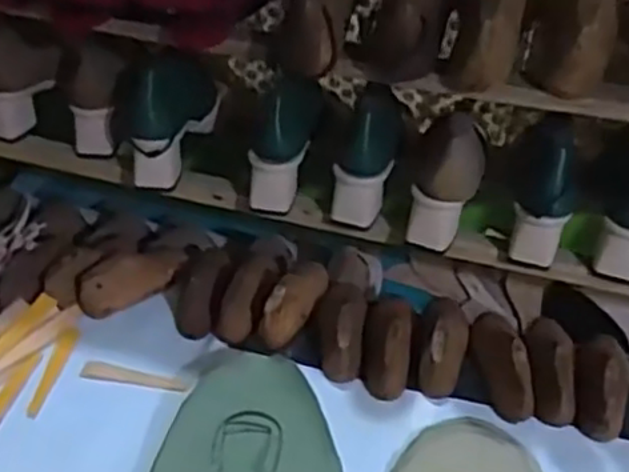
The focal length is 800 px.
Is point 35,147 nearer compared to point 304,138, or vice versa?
point 304,138

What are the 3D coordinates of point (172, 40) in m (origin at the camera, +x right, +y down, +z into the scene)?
(-0.137, -0.189, 0.774)

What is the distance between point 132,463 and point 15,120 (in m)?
0.460

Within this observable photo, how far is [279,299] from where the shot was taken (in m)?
0.863

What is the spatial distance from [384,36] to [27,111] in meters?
0.501

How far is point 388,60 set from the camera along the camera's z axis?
0.695 metres

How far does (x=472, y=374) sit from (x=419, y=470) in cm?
14.7

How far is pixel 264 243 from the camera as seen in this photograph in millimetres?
1046

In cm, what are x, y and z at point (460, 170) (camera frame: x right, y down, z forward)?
(14.4, -6.5, 79.9)

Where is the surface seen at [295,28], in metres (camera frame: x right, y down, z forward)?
(-0.017, -0.185, 0.715)

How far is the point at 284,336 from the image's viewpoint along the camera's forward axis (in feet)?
2.859

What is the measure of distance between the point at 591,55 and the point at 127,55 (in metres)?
0.521

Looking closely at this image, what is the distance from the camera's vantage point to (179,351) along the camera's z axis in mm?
864

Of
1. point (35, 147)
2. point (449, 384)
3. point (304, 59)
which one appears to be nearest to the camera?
point (304, 59)

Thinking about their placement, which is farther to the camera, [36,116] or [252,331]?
[36,116]

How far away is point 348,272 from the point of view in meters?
1.054

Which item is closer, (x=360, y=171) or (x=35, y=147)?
(x=360, y=171)

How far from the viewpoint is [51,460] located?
752 mm

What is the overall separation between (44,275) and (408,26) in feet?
1.606

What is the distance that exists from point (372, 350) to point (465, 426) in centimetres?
12.1

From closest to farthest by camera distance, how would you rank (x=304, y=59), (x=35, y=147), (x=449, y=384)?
1. (x=304, y=59)
2. (x=449, y=384)
3. (x=35, y=147)

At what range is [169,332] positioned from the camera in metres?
0.882

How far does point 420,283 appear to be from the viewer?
3.851 ft
